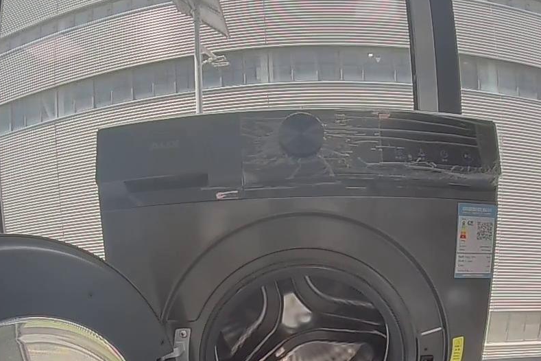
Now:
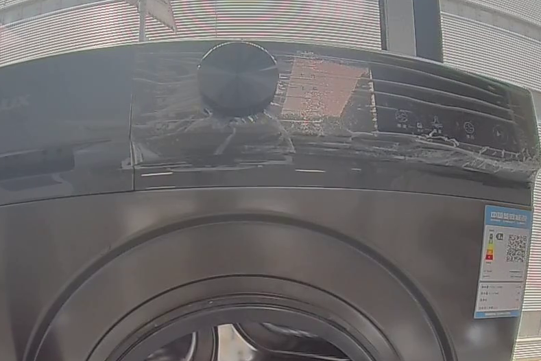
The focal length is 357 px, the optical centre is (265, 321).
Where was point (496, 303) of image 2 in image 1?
[471, 267]
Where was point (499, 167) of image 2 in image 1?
[466, 177]
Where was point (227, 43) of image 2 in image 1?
[293, 111]
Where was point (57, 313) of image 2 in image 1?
[191, 270]
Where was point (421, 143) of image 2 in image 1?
[411, 167]
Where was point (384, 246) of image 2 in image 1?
[389, 230]
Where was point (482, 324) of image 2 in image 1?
[462, 283]
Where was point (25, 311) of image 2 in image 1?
[171, 269]
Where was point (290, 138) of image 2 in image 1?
[331, 169]
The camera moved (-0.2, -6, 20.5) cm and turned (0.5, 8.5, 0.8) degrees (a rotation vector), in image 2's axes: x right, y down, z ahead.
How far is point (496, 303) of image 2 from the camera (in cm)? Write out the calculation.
In image 1: (471, 267)
Lens distortion: too large to triangulate
Estimated depth: about 32.4 cm
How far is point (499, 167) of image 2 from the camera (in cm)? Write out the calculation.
In image 1: (466, 177)
Lens distortion: too large to triangulate
Estimated depth: about 27.8 cm
